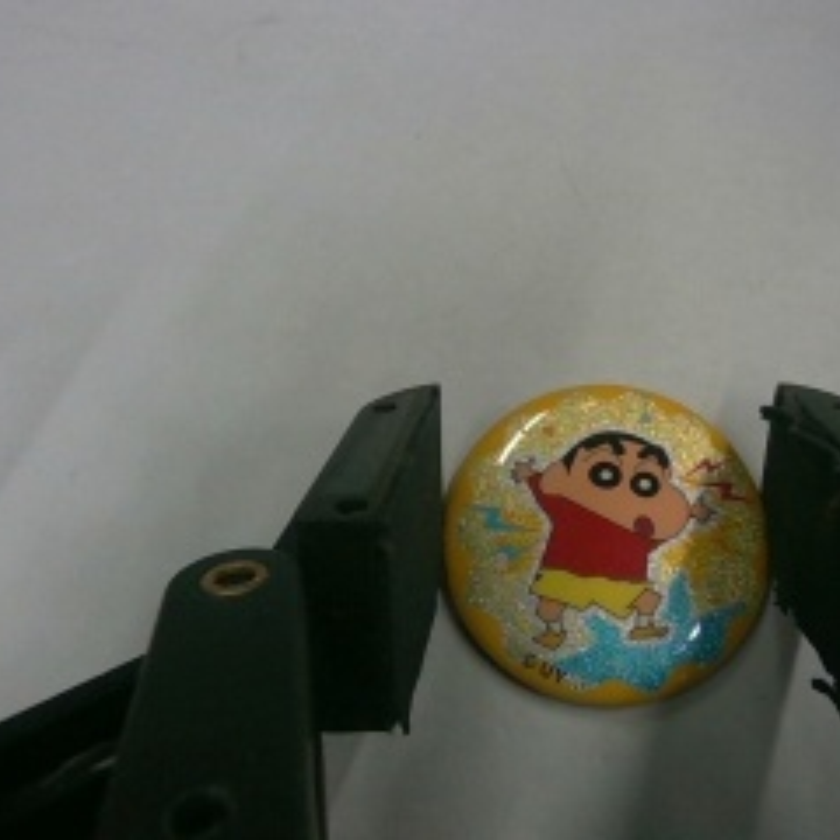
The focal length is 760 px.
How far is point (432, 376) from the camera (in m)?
0.117
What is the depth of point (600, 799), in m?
0.094
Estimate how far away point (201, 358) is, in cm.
11.9
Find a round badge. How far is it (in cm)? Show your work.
Pixel: (603, 505)
Opposite edges: (605, 386), (605, 705)
Apparent span = 705 - 386 = 319 px
Actual span ≈ 4.3 cm
Distance = focal length * actual span / apparent span = 760 * 4.3 / 319 = 10.2 cm
